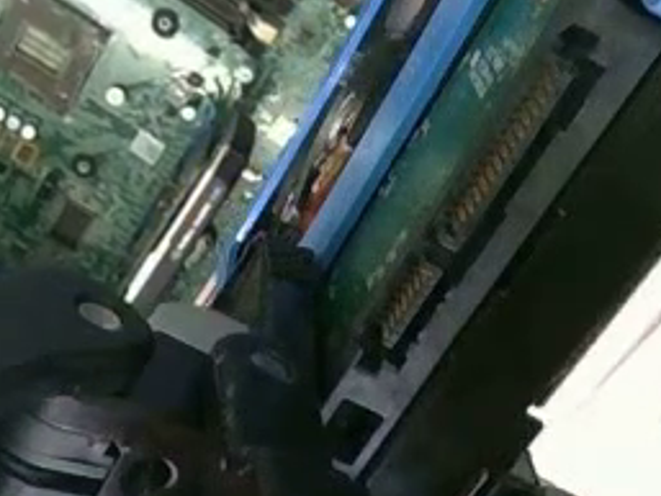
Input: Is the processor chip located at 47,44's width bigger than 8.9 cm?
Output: no
